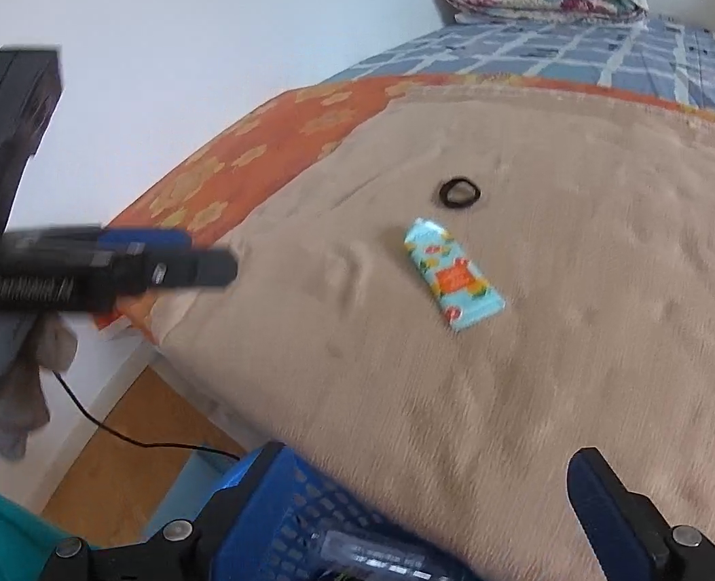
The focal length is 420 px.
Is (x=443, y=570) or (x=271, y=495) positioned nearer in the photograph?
(x=271, y=495)

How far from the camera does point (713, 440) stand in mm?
150

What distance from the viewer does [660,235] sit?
25.7 centimetres

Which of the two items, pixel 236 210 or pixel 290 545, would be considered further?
pixel 236 210

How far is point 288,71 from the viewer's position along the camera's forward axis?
3.284 ft

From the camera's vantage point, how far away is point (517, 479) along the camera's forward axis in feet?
0.60

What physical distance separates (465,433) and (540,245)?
0.16 metres

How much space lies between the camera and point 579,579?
0.14 metres

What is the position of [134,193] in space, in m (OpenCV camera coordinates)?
(-0.494, -0.220, 0.807)

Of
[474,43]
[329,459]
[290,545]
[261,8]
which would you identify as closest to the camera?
[329,459]

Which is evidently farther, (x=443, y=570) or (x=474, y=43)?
(x=474, y=43)

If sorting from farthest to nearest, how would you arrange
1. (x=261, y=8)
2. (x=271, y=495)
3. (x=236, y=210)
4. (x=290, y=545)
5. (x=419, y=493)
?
1. (x=261, y=8)
2. (x=236, y=210)
3. (x=290, y=545)
4. (x=419, y=493)
5. (x=271, y=495)

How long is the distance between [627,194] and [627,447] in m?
0.23

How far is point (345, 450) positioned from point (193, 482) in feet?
1.68

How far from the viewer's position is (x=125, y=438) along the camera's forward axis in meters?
0.76

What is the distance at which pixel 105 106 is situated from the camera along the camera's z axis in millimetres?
695

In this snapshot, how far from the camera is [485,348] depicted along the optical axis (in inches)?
9.53

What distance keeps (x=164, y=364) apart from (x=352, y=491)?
0.79m

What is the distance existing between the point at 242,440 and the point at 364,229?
46.7 centimetres

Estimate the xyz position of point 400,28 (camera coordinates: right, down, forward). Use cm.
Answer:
(10.7, -89.9, 122.4)

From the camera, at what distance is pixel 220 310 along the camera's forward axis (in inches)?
14.19

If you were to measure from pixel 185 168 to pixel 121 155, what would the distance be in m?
0.16

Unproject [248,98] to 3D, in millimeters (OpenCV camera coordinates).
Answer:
(-287, -480, 944)
